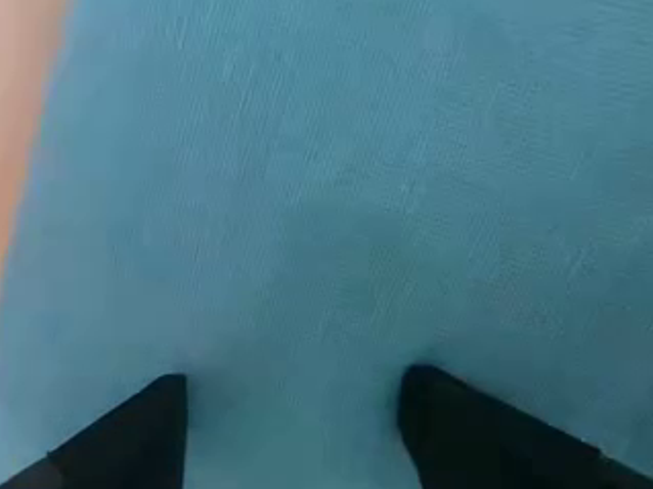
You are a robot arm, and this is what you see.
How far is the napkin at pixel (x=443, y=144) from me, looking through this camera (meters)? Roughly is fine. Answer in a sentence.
In camera coordinates, the napkin at pixel (x=443, y=144) has a depth of 0.10 m.

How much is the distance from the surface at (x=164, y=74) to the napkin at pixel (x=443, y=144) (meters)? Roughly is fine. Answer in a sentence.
distance from the surface at (x=164, y=74) to the napkin at pixel (x=443, y=144) is roughly 0.04 m

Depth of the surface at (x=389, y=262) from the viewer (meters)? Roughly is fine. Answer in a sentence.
The distance between the camera and the surface at (x=389, y=262) comes out to 0.10 m.

